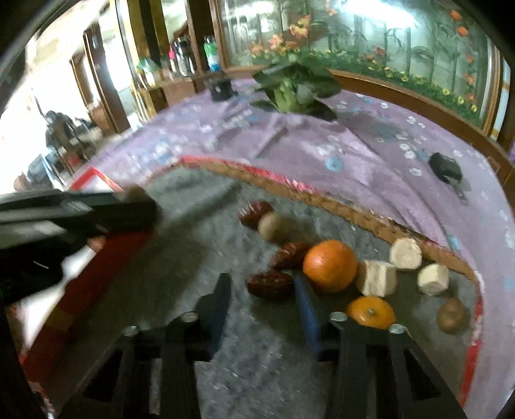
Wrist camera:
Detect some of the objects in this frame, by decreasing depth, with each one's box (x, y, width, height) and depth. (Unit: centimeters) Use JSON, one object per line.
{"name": "green leafy vegetable", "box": [253, 60, 89, 61], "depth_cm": 25.3}
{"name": "dried red date", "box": [239, 201, 34, 28], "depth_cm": 15.1}
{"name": "dried red date", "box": [269, 242, 43, 27], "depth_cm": 12.8}
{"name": "dried red date", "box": [247, 270, 47, 30], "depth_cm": 11.9}
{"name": "white cylindrical piece", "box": [390, 238, 32, 32], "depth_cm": 11.5}
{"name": "small orange", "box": [303, 240, 55, 53], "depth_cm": 10.5}
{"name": "white cylindrical piece", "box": [355, 260, 42, 37], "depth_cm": 10.2}
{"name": "small orange", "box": [345, 296, 51, 33], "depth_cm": 8.8}

